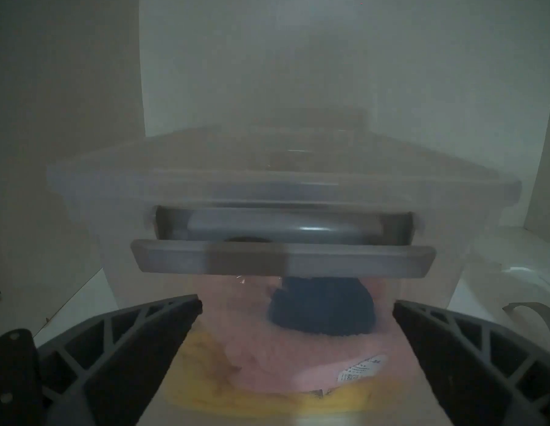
How far does the camera sit from the spot at [264, 105]? approximately 62.3 centimeters
I need to know: is the spot at [246, 401] nearer the camera than the spot at [393, 198] is? nope
Less than 50 centimeters from the camera: is that where the spot at [519, 328] is? yep
